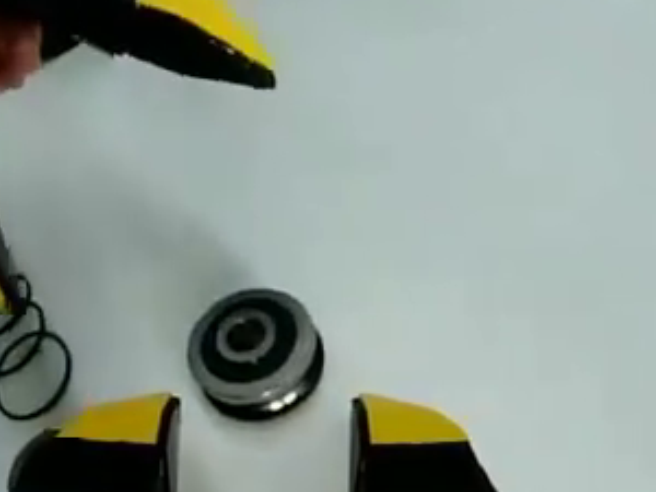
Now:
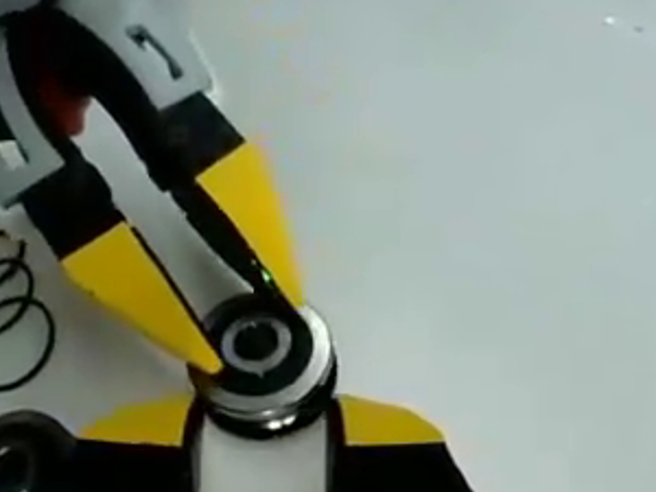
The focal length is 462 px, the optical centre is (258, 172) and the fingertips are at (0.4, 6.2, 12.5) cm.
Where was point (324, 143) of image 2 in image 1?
[290, 145]
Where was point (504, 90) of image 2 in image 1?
[458, 64]
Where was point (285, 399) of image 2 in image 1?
[276, 382]
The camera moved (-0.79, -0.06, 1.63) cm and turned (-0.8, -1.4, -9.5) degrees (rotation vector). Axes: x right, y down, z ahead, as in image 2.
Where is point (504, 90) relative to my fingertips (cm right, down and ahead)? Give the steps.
Same point in image 1: (458, 64)
Lens distortion: too large to triangulate
Estimated depth ≈ 24.5 cm
Right of the camera ≈ 14.6 cm
Down from the camera ≈ -4.9 cm
From the fingertips = (right, down, depth) − fingertips = (14.6, -4.9, 24.5) − (0.4, 6.2, 12.5) = (14.2, -11.1, 12.0) cm
Would closing now pinch that exact spot? no
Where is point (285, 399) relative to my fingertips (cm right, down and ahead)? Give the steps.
Same point in image 1: (276, 382)
Lens distortion: too large to triangulate
Estimated depth ≈ 10.8 cm
Right of the camera ≈ 0.7 cm
Down from the camera ≈ 5.8 cm
From the fingertips = (right, down, depth) − fingertips = (0.7, 5.8, 10.8) − (0.4, 6.2, 12.5) = (0.3, -0.4, -1.7) cm
Would closing now pinch that exact spot? yes
